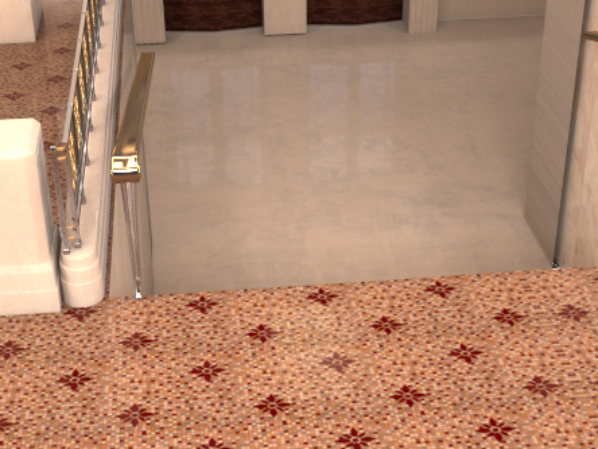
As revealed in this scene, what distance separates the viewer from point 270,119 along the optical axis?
14.9m

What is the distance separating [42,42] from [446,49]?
30.4ft

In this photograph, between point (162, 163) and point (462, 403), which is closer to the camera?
point (462, 403)

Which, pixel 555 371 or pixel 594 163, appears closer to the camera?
pixel 555 371

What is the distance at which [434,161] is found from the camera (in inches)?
544

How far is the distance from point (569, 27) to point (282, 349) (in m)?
6.57

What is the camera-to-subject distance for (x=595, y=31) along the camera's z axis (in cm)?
999

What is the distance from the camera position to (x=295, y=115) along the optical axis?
591 inches

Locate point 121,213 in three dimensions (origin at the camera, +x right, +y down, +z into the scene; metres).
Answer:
(-1.06, -0.06, 7.09)

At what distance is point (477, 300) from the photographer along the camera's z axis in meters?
5.58

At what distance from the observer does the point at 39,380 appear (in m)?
5.04

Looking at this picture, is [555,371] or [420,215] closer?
[555,371]

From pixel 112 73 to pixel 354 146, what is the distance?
6.83 m

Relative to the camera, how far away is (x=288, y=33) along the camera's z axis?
17.5 m

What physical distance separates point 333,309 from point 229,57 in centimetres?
1169

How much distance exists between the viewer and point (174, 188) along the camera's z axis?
13274 mm

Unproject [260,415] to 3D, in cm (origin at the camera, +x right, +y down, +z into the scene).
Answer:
(-16, 78, 481)

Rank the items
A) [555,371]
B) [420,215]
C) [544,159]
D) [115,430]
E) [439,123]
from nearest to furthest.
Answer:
[115,430] → [555,371] → [544,159] → [420,215] → [439,123]

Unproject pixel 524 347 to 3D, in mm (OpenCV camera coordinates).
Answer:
(998, 544, 5233)

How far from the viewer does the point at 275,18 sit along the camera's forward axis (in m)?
17.4

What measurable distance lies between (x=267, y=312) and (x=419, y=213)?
7.34 m

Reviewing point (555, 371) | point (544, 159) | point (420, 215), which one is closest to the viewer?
point (555, 371)

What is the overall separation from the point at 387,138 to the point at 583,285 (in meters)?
8.80
